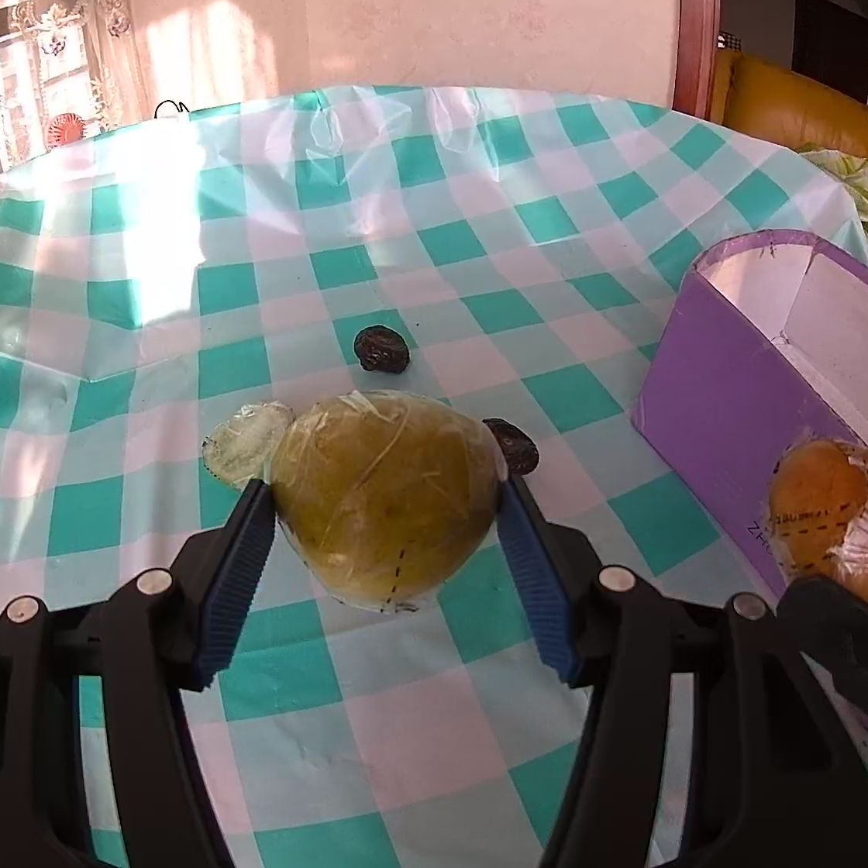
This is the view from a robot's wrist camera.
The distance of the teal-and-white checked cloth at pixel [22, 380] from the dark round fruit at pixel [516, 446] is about 0.354 meters.
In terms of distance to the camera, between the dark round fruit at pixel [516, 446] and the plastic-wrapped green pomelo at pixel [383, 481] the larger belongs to the dark round fruit.
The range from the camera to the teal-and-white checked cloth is 0.288 meters.
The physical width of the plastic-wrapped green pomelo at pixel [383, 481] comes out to 0.053 meters.
